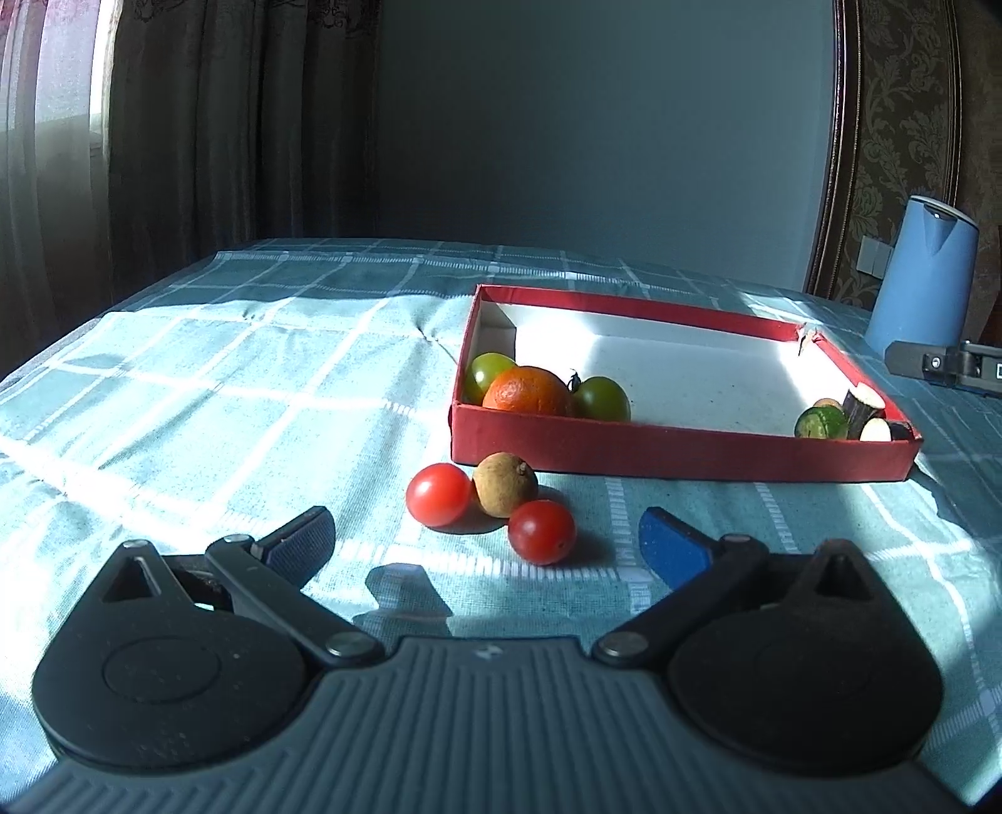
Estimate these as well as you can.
Q: width of the red cherry tomato at column 540, row 526 (cm)?
A: 2.6cm.
